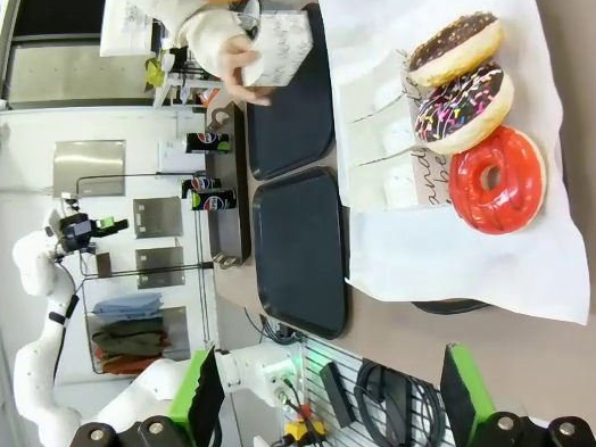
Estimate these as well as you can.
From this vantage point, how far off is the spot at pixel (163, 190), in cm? 346.5 cm
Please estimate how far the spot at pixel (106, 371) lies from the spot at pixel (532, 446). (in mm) 3880 mm
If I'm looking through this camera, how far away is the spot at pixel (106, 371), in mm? 3287 mm
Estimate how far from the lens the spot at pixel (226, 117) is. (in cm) 91.5 cm
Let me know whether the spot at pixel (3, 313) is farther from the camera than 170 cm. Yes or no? yes
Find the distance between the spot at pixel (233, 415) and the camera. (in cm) 339.7 cm
